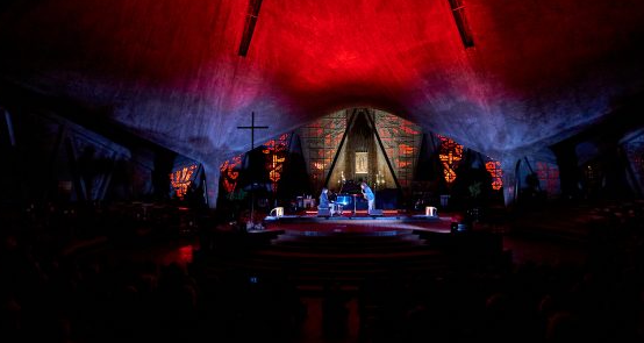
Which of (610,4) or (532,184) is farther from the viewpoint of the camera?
(532,184)

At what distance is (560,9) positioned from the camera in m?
11.0

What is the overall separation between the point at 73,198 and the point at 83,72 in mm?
6114

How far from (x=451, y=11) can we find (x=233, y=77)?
8.06 m

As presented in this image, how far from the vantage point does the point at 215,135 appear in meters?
18.5

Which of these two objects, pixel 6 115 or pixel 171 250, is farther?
pixel 6 115

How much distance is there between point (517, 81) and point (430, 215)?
5635 mm

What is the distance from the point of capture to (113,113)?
529 inches

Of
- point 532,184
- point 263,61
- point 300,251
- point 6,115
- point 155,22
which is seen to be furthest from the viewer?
point 532,184

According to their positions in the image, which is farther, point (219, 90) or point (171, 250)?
point (219, 90)

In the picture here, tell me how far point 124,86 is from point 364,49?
845cm

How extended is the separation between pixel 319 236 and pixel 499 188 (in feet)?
56.4

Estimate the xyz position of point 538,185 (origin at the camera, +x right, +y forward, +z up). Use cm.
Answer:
(1004, 1934, -64)

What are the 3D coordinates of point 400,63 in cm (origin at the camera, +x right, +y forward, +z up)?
(303, 1638, 417)

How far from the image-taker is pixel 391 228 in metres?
11.8

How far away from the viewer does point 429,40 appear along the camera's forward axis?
573 inches

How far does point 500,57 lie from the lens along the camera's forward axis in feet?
45.3

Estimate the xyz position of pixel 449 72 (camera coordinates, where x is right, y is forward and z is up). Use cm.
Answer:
(474, 1571, 367)

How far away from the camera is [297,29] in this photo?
15.4m

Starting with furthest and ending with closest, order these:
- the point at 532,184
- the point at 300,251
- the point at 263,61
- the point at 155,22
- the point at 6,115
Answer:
the point at 532,184, the point at 263,61, the point at 6,115, the point at 155,22, the point at 300,251

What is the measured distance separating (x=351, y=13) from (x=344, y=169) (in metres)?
13.4

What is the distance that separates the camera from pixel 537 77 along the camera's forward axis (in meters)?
13.8

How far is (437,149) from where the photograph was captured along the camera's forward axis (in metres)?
25.8
